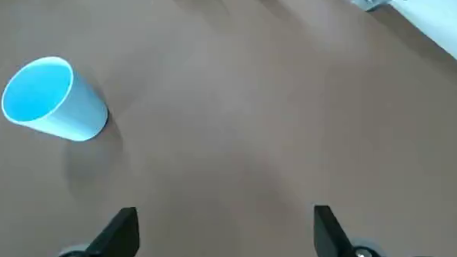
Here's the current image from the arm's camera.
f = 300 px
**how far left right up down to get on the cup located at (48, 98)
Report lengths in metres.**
left by 0.22, up by 0.04

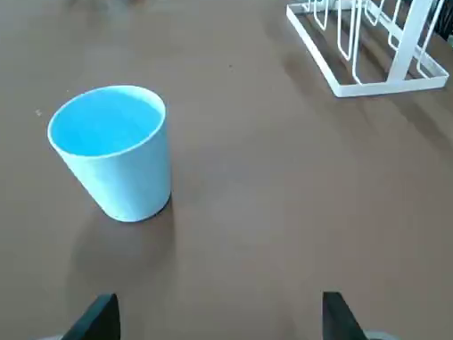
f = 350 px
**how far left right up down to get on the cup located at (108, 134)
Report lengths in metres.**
left by 0.10, up by 0.07

